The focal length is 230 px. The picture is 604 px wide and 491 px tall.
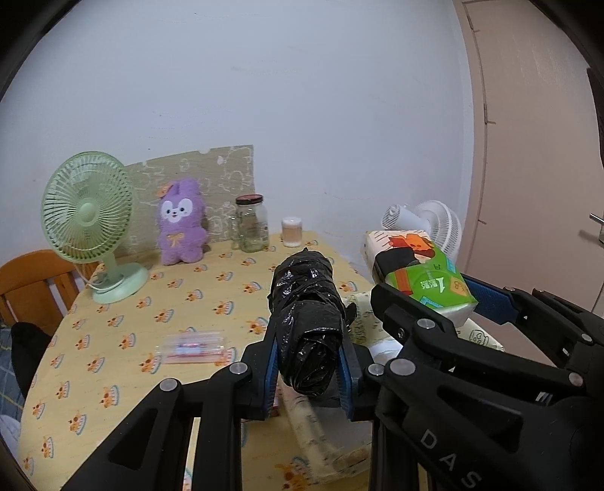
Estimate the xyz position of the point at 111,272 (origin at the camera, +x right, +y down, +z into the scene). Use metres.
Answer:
(-0.468, 0.021, 0.418)

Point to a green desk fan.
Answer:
(90, 219)

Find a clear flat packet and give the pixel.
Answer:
(192, 347)

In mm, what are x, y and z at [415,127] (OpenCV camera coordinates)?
(441, -546, 733)

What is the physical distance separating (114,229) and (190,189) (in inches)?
9.75

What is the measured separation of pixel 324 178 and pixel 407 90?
0.524 m

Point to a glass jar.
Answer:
(250, 223)

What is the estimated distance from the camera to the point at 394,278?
4.73 inches

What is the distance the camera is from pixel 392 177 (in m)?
0.798

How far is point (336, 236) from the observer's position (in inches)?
32.44

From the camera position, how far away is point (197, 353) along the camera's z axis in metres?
0.278

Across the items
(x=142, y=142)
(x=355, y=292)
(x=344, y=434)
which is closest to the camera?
(x=344, y=434)

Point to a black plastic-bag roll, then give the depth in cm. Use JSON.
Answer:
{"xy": [305, 309], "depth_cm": 10.4}

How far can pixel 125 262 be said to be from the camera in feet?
1.776

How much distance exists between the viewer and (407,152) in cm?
77.3

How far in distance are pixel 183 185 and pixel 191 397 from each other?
0.619 meters

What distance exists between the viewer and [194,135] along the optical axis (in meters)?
0.522

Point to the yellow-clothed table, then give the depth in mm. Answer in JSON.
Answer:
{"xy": [125, 313], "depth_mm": 358}

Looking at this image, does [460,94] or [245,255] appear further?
[460,94]

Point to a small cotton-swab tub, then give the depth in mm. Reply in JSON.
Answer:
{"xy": [291, 231], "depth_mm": 618}

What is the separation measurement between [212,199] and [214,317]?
39.3 centimetres

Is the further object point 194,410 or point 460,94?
point 460,94

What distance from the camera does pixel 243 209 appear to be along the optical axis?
0.559 metres
